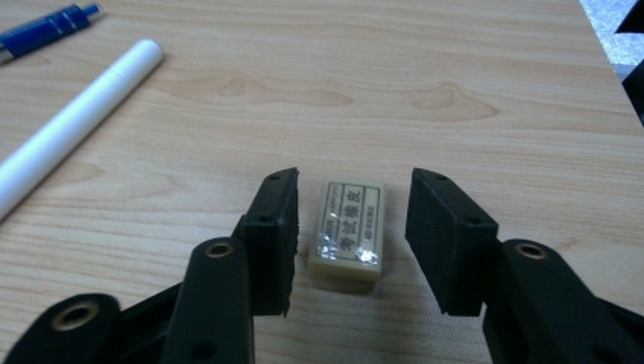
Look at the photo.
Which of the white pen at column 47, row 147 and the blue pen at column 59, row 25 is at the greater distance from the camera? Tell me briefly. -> The farther one is the blue pen.
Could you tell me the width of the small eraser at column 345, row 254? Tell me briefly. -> I'd estimate 20 mm.
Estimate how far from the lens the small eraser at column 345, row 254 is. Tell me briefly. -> It's roughly 100 mm from the lens.
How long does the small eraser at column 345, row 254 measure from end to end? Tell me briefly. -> close to 33 mm
